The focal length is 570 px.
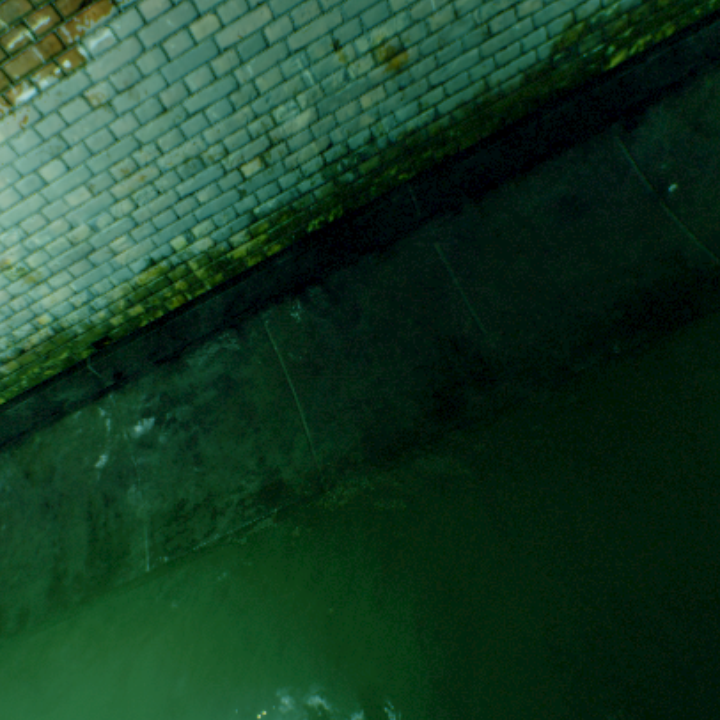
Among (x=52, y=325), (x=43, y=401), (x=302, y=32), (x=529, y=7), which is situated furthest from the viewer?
(x=43, y=401)

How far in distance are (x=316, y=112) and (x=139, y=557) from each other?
291 cm

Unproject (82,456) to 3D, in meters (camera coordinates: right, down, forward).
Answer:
(-2.02, 0.71, 3.97)

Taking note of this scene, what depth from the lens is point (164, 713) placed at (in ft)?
9.74

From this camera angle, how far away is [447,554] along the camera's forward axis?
295 cm

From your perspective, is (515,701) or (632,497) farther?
(632,497)

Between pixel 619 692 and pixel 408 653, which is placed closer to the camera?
pixel 619 692

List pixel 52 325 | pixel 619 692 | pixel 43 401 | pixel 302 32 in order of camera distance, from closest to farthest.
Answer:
pixel 619 692, pixel 302 32, pixel 52 325, pixel 43 401

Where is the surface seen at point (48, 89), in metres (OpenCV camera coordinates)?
(-1.54, -1.32, 2.78)

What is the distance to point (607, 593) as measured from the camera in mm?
2592

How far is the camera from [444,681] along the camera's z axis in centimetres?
260

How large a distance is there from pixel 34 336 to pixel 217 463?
151 centimetres

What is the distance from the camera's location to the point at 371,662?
9.06 ft

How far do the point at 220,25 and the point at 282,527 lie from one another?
273cm

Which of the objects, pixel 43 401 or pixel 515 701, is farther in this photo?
pixel 43 401

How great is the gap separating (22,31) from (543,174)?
2.93 m

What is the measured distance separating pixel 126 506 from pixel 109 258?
1.65 m

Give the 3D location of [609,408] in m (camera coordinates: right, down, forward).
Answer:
(1.33, 0.27, 3.12)

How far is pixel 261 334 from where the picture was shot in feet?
12.7

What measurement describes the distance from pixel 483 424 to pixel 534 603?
1.00 m

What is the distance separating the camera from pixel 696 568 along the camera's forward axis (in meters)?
2.53

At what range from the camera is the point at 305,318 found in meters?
3.84

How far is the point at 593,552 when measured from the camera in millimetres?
2715
